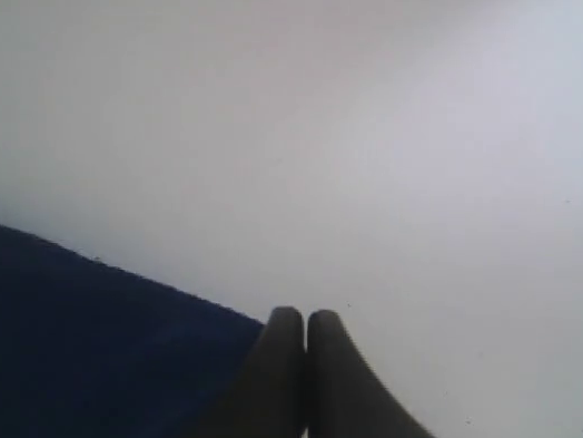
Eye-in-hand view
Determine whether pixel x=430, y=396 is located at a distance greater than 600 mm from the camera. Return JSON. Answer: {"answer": false}
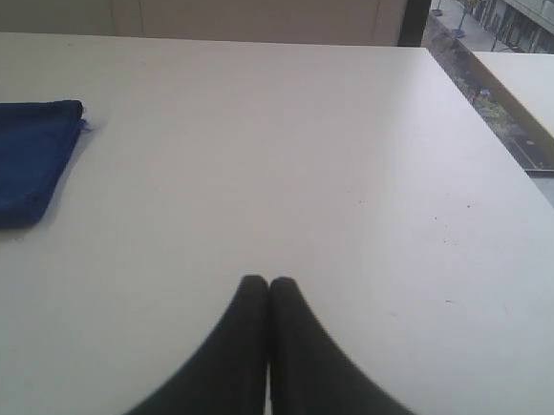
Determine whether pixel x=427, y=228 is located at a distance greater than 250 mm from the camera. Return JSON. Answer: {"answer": true}
